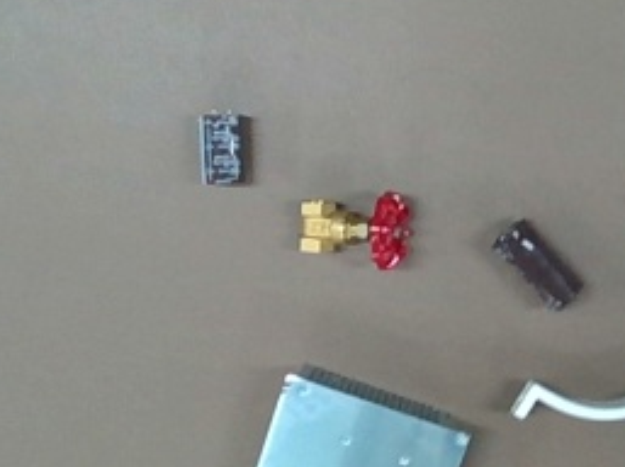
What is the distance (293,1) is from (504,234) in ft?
0.700

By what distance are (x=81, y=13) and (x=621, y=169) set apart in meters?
0.386

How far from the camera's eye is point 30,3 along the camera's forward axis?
0.672m

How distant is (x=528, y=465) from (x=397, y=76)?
0.949 ft

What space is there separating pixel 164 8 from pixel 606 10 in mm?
300

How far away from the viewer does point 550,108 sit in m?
0.629

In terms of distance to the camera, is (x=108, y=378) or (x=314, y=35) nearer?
(x=314, y=35)

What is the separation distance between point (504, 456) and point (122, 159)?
342 mm

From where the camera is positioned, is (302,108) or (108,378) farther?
(108,378)

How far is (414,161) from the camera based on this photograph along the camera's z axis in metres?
0.646

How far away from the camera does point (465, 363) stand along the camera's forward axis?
0.657 m

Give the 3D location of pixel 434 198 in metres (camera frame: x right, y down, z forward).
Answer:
(0.085, -0.024, 0.647)

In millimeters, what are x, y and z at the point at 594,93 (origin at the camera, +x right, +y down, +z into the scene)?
(191, -95, 624)

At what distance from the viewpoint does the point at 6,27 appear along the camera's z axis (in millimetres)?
677

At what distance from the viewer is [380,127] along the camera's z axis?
0.647 metres

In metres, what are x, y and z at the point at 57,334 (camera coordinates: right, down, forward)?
(-0.183, 0.073, 0.698)

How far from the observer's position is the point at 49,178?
68.5 centimetres

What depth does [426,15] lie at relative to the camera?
0.634 m

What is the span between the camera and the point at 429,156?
25.37 inches

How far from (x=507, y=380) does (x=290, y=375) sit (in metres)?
0.152

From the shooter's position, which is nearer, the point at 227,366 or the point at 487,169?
the point at 487,169
